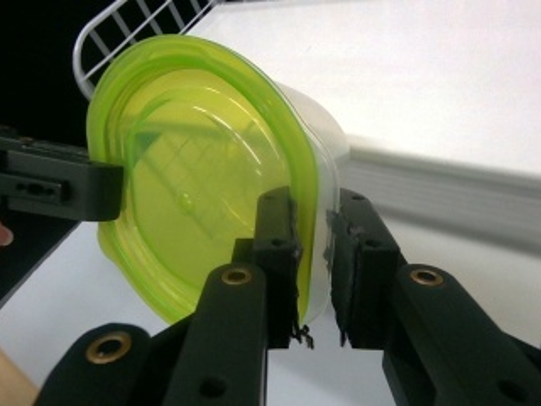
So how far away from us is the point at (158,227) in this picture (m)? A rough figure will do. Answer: 0.14 meters
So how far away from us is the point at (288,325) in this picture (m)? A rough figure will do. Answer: 0.08 meters
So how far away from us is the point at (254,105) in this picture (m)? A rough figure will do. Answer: 0.11 meters
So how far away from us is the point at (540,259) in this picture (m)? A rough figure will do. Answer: 0.29 meters
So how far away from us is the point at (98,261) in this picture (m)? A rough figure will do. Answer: 0.47 meters
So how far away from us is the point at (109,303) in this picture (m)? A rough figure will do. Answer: 0.43 meters
